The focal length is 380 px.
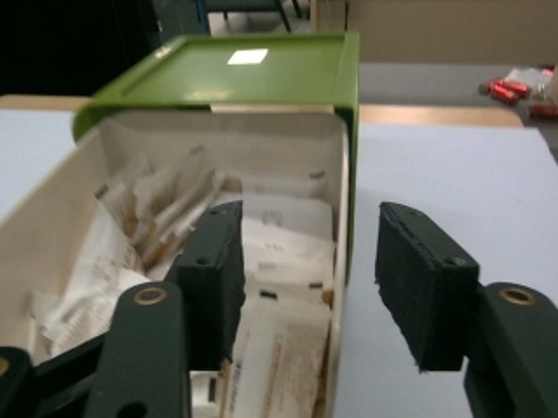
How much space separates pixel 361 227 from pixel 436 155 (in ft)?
0.427

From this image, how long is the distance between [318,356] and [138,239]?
0.114m

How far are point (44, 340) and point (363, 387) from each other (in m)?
0.157

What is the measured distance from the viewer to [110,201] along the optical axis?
0.651ft

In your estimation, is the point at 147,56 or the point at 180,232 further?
the point at 147,56

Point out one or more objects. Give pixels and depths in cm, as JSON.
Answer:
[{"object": "packets", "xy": [286, 253], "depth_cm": 18.5}, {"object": "drawer", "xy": [7, 262], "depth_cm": 15.0}]

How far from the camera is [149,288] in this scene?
0.232 ft

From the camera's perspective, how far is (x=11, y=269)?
0.495 ft

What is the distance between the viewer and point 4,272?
14.8 centimetres

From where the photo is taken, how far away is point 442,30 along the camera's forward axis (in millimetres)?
1348

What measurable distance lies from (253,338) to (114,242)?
8.8 cm

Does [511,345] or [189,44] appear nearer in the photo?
[511,345]

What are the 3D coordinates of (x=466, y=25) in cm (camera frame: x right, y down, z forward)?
(66.8, -65.6, 134.0)

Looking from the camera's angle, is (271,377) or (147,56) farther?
(147,56)

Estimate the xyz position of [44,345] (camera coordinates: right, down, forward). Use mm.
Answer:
(-100, 59, 161)

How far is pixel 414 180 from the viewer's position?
1.119 feet

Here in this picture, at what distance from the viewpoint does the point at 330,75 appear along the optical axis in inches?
8.14

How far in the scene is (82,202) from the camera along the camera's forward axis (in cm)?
18.8
